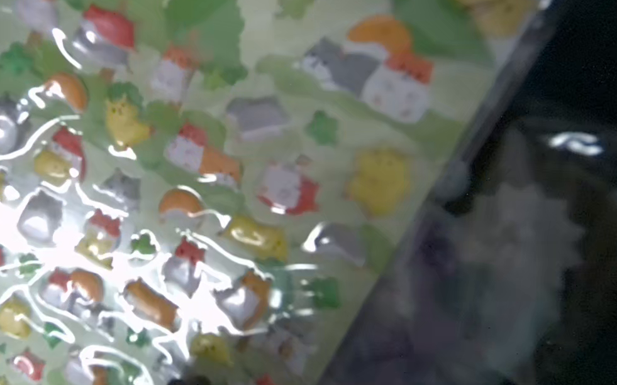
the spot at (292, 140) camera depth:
9.0 cm.
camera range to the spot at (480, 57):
9.1 cm.
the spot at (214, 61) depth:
8.2 cm.
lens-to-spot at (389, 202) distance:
9.8 cm.
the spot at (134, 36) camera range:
7.7 cm.
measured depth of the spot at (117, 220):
8.7 cm.
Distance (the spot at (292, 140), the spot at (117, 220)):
4.1 cm.
